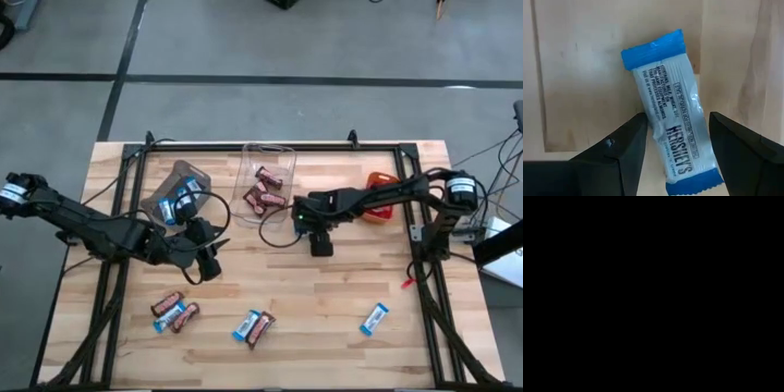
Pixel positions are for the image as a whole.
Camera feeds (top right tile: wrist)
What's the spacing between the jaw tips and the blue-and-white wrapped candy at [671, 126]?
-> 0.011 m
